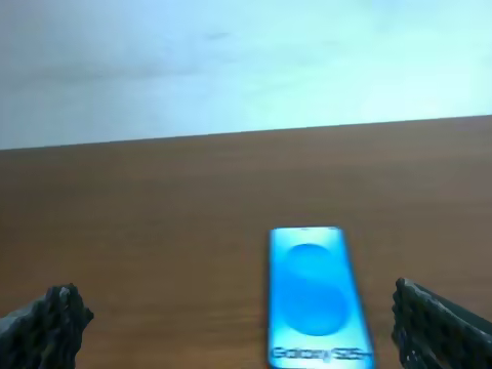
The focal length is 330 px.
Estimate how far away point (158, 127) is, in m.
0.616
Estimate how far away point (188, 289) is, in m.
0.312
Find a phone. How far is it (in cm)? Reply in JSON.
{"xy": [319, 338], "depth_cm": 25.2}
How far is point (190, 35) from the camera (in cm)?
53.3
